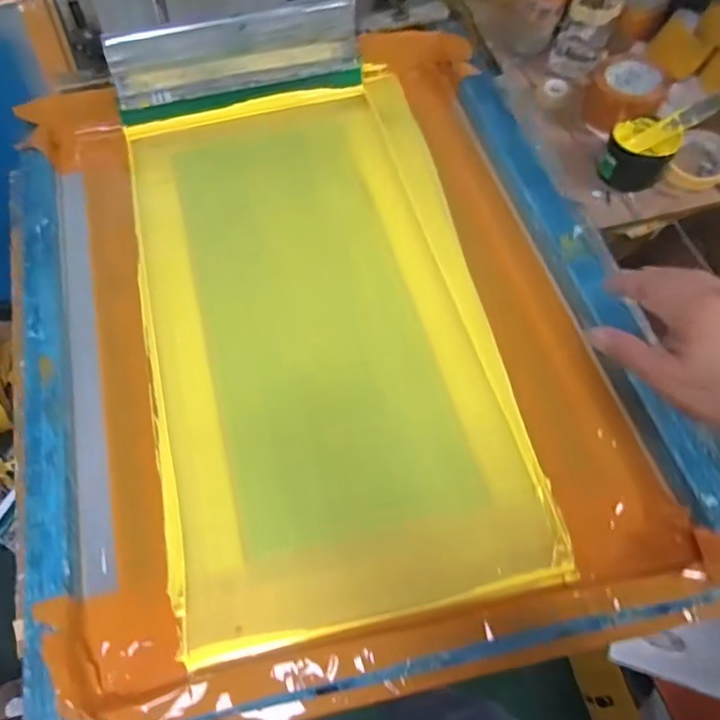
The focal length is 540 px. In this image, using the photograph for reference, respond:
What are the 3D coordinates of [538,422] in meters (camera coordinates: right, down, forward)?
(0.202, 0.076, 0.643)

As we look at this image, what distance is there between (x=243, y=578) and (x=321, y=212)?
1.626 ft

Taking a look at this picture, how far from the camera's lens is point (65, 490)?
1.713 feet

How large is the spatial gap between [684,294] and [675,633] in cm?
74.7

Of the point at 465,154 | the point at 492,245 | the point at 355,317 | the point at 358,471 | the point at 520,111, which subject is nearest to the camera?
the point at 358,471

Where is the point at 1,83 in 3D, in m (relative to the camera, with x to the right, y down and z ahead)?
(-0.888, -0.677, 1.311)

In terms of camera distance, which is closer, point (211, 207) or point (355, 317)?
point (355, 317)

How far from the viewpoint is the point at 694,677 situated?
872 mm

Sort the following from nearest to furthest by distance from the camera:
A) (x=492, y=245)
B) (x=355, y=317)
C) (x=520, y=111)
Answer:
1. (x=355, y=317)
2. (x=492, y=245)
3. (x=520, y=111)

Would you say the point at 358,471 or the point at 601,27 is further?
the point at 601,27

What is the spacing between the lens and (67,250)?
71.1cm

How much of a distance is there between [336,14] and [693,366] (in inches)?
27.69

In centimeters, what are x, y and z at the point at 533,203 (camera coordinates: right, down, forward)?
(21.6, -19.4, 74.8)

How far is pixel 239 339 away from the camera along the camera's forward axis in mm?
645

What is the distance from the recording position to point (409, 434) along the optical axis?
586 mm

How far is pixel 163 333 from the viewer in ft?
2.136

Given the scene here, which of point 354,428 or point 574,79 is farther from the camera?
point 574,79

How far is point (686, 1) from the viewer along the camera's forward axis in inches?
37.45

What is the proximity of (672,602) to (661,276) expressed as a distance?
0.980ft

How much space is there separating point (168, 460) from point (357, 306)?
0.294 metres

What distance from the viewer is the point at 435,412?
0.601 metres

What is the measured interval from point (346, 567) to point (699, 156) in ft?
2.678

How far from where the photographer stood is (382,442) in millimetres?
583
